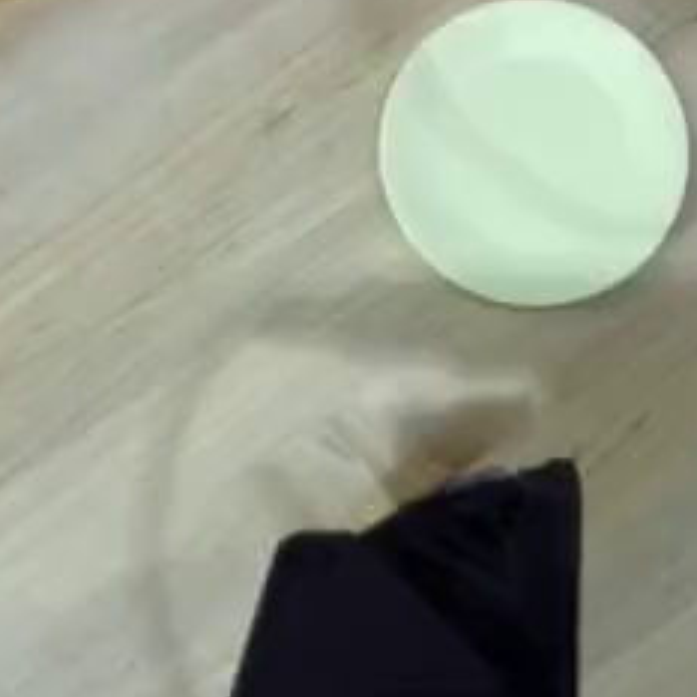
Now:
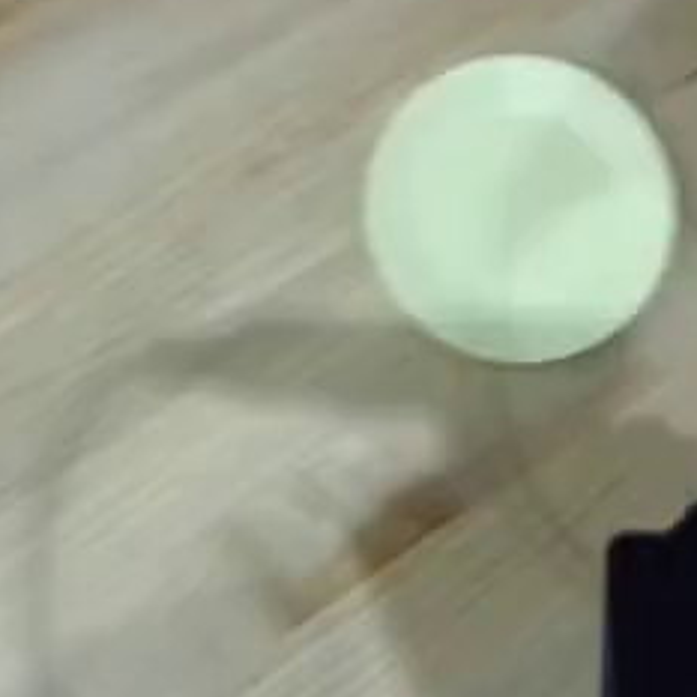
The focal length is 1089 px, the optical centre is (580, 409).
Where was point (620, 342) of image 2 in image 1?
[639, 282]
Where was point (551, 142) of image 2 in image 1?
[564, 82]
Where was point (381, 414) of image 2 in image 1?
[403, 359]
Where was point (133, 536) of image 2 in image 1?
[170, 481]
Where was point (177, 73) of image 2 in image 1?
[196, 30]
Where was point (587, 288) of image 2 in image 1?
[603, 229]
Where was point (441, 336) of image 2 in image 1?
[458, 281]
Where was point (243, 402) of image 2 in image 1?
[270, 350]
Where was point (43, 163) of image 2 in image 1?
[72, 123]
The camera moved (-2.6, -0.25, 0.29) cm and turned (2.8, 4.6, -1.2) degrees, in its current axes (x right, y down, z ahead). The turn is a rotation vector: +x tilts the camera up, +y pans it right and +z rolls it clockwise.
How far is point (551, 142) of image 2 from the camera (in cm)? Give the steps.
Same point in image 1: (564, 82)
Lens distortion: small
Without the rotation = (564, 82) rotated by (-2.8, -4.6, 1.2) degrees = (483, 137)
Shift in x = 483 - 551 = -68 px
Pixels from centre = 483 - 580 = -97 px
Depth = (focal length * move right - pixels from centre * move ahead) / shift = (1089 * (-2.6) - (-97) * 0.29) / (-68) = (-2831.4 - (-28.13)) / (-68) = -2803.27 / (-68) = 41.2 cm
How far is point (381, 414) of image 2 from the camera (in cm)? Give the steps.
Same point in image 1: (403, 359)
Lens distortion: small
Without the rotation = (403, 359) rotated by (-2.8, -4.6, 1.2) degrees = (313, 407)
Shift in x = 313 - 381 = -68 px
Pixels from centre = 313 - 580 = -267 px
Depth = (focal length * move right - pixels from centre * move ahead) / shift = (1089 * (-2.6) - (-267) * 0.29) / (-68) = (-2831.4 - (-77.43)) / (-68) = -2753.97 / (-68) = 40.5 cm
